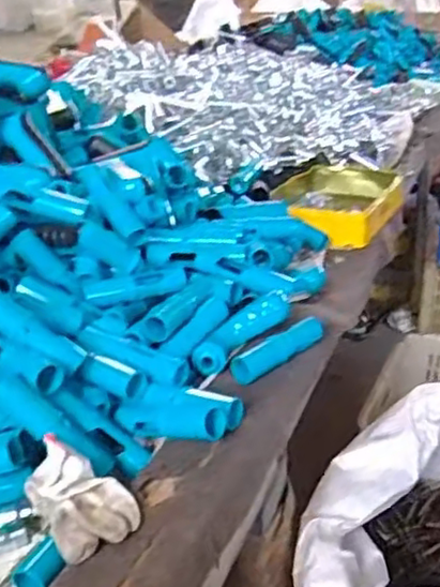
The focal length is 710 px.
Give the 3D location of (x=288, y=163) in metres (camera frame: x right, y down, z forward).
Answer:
(0.135, -0.252, 1.408)

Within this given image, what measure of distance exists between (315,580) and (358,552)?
0.110 m

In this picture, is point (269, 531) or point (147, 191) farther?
point (147, 191)

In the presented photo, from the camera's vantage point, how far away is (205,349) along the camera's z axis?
75.2cm

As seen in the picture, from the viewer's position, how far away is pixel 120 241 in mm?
820

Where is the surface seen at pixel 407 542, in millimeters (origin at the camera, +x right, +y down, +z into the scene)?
(255, 339, 934)

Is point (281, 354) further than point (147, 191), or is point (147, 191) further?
point (147, 191)

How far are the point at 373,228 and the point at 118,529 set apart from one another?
0.803m

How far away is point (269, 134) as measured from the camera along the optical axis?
59.86 inches

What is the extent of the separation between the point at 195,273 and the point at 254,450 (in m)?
0.280

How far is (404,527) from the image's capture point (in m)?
0.980

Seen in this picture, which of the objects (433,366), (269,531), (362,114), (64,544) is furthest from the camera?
(362,114)

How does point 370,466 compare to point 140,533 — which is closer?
point 140,533

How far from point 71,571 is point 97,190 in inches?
19.35

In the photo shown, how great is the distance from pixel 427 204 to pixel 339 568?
5.302 ft

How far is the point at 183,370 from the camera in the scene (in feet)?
2.305

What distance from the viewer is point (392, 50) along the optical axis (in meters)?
2.640

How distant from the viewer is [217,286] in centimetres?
84.9

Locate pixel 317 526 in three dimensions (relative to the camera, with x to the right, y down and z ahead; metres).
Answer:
(0.110, 0.264, 0.784)

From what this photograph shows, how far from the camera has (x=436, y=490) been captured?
3.336 ft

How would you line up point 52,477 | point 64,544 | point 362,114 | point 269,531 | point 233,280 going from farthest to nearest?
point 362,114, point 233,280, point 269,531, point 52,477, point 64,544

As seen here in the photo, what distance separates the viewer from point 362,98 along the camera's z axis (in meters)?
2.045

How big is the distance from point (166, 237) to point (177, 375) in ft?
0.813
